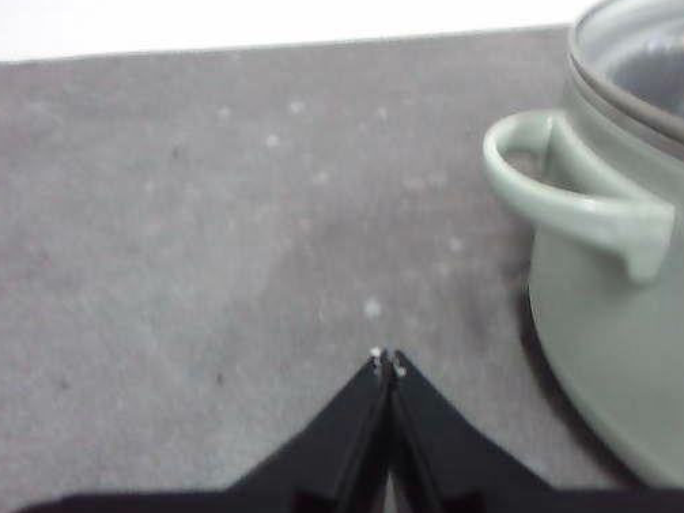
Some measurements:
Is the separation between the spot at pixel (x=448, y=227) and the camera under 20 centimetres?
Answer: no
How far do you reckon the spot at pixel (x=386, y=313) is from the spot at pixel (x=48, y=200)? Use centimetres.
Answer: approx. 28.3 centimetres
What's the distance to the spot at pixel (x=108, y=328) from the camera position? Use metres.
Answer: approx. 0.342 metres
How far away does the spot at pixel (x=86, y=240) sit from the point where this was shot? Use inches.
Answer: approx. 16.5 inches
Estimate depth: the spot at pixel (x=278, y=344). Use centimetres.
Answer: approx. 32.0 centimetres
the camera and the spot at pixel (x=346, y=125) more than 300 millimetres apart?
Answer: yes
